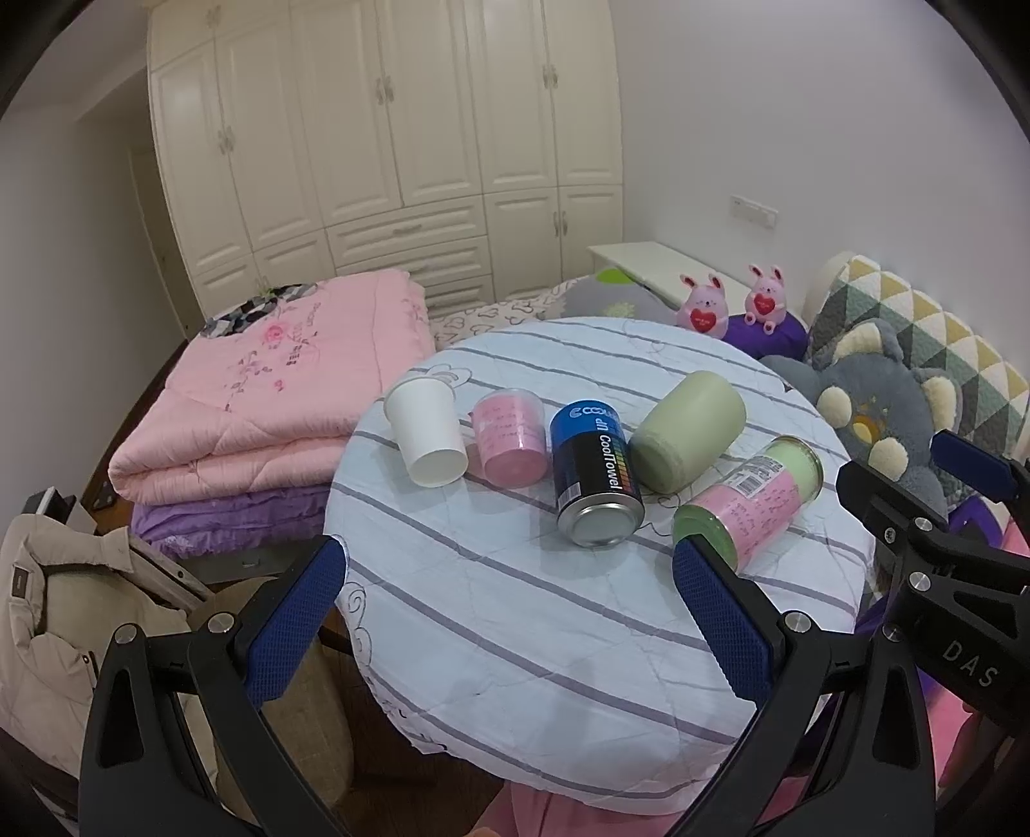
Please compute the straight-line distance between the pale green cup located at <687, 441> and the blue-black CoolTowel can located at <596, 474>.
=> Straight line: 8.9 centimetres.
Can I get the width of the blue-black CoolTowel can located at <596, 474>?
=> My estimate is 5.8 centimetres.
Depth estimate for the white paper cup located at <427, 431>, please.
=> About 33.0 centimetres.
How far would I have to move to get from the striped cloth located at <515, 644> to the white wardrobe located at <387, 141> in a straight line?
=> ~193.3 centimetres
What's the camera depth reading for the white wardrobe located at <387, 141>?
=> 141.2 centimetres from the camera.
